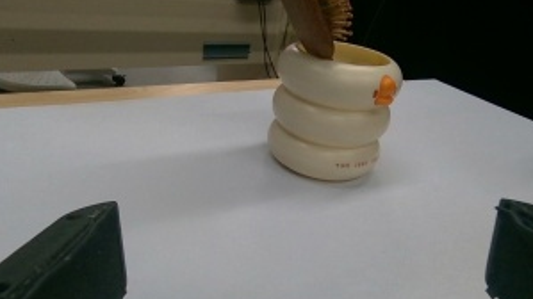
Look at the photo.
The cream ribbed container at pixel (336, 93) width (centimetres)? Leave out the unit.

9.7

